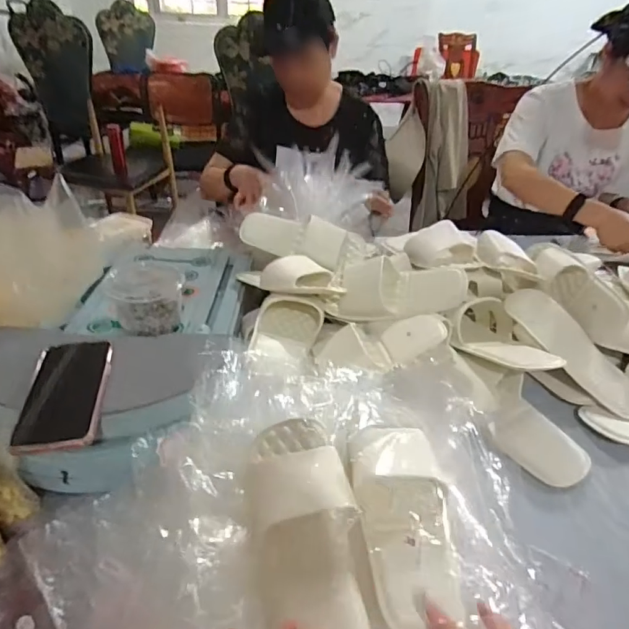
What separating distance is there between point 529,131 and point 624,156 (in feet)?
0.896

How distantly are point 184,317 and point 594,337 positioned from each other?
62.5cm

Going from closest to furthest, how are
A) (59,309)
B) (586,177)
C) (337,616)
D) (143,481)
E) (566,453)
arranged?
(337,616), (143,481), (566,453), (59,309), (586,177)

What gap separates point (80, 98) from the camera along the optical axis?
242.5 centimetres

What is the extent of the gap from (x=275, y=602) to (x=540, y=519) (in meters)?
0.312

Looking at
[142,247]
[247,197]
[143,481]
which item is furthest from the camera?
[247,197]

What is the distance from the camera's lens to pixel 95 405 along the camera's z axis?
49.8 cm

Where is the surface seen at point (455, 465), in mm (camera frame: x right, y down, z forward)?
(152, 162, 503)

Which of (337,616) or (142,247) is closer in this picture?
(337,616)

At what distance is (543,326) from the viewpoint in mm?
680

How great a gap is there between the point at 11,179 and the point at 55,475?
207.5 centimetres

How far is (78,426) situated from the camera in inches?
19.09

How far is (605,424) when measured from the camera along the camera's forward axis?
2.064 feet

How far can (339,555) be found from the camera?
43.2 cm

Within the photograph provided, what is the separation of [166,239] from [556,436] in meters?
0.846

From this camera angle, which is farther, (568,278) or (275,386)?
(568,278)

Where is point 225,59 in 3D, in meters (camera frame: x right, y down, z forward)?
(-0.422, -1.211, 2.227)

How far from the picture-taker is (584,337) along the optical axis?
701mm

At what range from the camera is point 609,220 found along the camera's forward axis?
935 millimetres

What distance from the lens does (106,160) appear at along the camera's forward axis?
2.236 metres

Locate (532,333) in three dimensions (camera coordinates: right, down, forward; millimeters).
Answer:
(316, 27, 678)

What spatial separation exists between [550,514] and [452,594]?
0.191 metres

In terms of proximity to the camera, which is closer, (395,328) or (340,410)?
(340,410)
